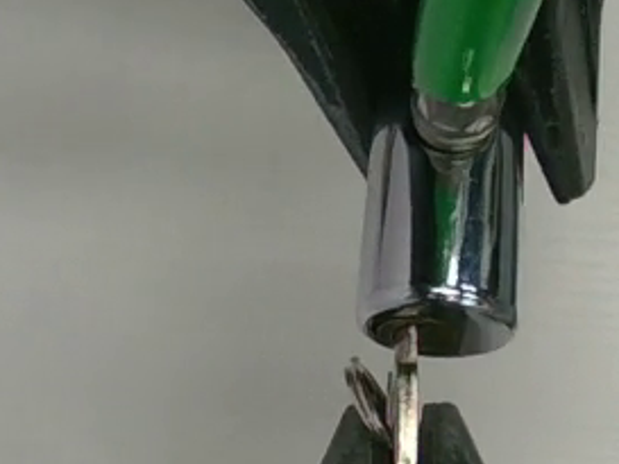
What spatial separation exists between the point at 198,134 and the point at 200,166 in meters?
0.011

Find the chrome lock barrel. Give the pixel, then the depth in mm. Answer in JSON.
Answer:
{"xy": [438, 241], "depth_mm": 123}

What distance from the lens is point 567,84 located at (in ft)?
0.436

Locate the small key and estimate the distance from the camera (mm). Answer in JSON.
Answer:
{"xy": [404, 399], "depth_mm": 129}

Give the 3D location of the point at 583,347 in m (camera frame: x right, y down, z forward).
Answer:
(0.082, 0.034, 0.283)

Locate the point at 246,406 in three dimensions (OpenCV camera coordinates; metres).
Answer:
(-0.019, 0.054, 0.301)

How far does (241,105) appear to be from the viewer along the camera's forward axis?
325mm

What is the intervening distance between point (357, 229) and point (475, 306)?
18.6 centimetres

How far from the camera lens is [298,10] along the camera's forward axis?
0.126 m

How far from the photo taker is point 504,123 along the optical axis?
5.13 inches

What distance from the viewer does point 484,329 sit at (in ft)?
0.407

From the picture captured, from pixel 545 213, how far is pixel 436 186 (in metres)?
0.178

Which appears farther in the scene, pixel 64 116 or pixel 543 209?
pixel 64 116

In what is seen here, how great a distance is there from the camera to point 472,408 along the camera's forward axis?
0.937 feet

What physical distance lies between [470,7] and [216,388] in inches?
8.82

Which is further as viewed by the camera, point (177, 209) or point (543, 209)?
point (177, 209)

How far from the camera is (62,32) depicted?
0.345m

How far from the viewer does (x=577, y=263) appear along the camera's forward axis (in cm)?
28.9
